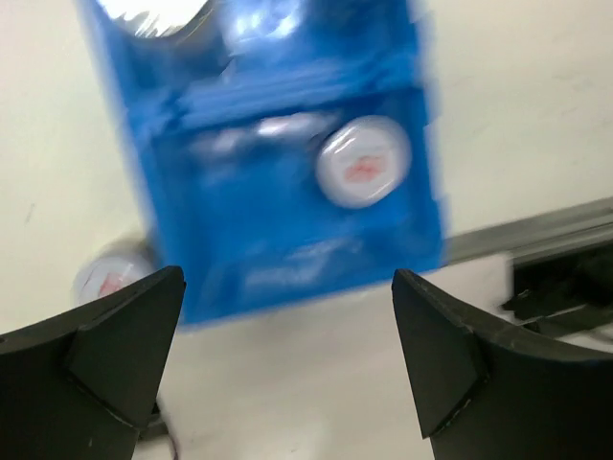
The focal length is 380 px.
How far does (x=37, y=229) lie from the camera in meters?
0.354

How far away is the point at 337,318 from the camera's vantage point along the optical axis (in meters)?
0.410

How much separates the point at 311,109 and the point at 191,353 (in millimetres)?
279

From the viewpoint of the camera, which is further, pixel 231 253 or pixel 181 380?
pixel 181 380

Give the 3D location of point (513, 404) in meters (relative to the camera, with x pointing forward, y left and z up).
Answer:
(0.064, -0.037, -0.029)

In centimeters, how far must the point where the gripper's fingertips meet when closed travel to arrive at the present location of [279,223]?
23.1

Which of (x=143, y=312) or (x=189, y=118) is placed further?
(x=189, y=118)

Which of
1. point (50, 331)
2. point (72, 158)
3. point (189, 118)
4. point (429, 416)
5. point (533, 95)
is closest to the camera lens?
point (50, 331)

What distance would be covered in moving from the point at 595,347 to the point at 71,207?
61.2 cm

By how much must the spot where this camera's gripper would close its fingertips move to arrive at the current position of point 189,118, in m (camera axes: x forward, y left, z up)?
(0.094, 0.066, 0.091)

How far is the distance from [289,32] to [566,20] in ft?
0.909

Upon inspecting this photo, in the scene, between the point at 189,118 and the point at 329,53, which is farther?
the point at 329,53

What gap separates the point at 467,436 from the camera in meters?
0.082

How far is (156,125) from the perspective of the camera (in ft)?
0.792

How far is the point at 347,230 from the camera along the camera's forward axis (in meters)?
0.388

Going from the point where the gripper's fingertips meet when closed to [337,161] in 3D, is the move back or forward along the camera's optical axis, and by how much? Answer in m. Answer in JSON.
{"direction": "forward", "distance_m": 0.124}

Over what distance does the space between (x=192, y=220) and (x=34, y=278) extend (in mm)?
169

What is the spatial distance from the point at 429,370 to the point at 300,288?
0.634 ft

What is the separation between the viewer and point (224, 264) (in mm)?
376

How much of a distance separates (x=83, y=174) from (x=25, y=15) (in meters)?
0.135

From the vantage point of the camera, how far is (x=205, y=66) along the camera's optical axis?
0.336 m

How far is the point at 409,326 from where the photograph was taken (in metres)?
0.125

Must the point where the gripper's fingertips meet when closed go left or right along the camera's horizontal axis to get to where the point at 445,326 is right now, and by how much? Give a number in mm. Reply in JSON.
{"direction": "right", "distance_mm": 42}

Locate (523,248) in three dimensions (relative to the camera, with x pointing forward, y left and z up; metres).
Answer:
(0.418, -0.252, -0.017)

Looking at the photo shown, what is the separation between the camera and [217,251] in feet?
1.232

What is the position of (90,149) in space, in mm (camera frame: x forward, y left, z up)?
(343, 192, 77)

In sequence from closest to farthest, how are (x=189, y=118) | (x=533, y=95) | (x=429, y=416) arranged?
(x=429, y=416), (x=189, y=118), (x=533, y=95)
